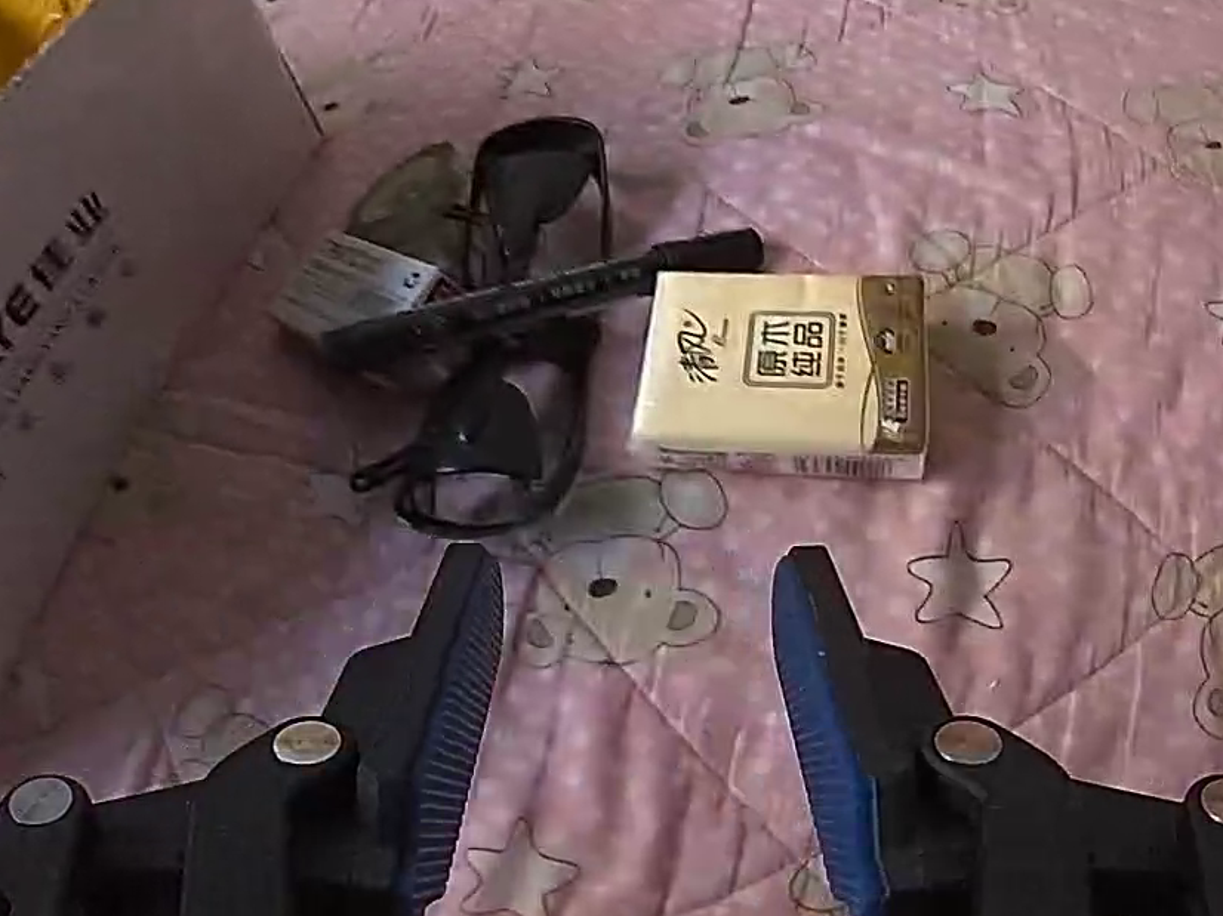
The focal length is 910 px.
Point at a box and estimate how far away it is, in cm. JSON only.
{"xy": [761, 369], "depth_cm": 23.2}
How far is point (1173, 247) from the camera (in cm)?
25.9
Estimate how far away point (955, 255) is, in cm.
27.3
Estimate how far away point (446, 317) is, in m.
0.244
